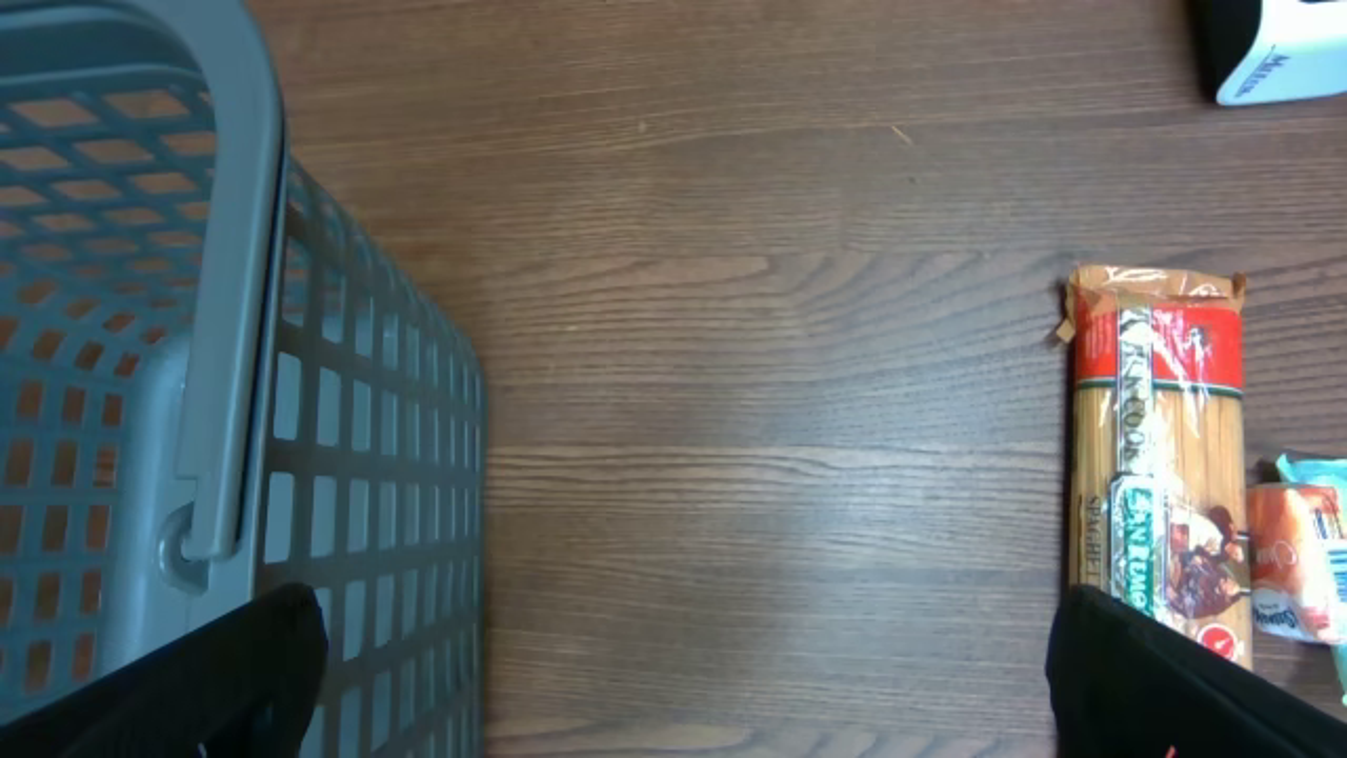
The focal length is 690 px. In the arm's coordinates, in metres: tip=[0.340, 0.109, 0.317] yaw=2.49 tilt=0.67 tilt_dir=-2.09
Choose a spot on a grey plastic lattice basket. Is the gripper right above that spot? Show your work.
Grey plastic lattice basket: at (240, 380)
Where the gripper would land: (731, 547)
Gap right in the image ~ -0.107 m
Gap up in the image ~ 0.046 m
Image right, in the arm's axes = (cos(yaw), sin(yaw)) = (cos(2.49), sin(2.49)) = (-0.795, 0.606)
Image up, in the arm's axes = (-sin(yaw), cos(yaw)) = (-0.606, -0.795)
Move = gap right * image right + gap up * image up = -0.107 * (-0.795, 0.606) + 0.046 * (-0.606, -0.795) = (0.057, -0.101) m
Target = tip + move = (0.340, 0.109) + (0.057, -0.101) = (0.397, 0.008) m
Length of the move = sqrt(0.057**2 + (-0.101)**2) = 0.116 m
Lined up (within 0.02 m)? 0.116 >= 0.02, so no
